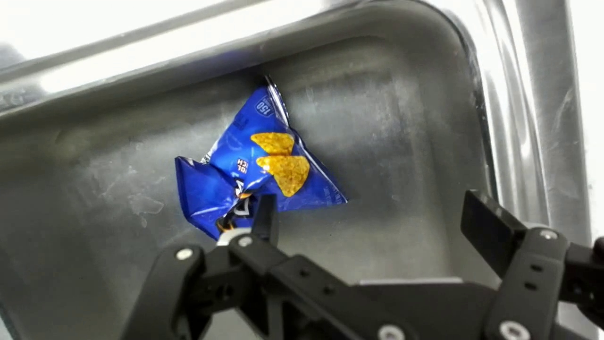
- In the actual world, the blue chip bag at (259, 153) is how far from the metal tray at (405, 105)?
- 5.7 in
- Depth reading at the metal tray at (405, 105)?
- 12.6 in
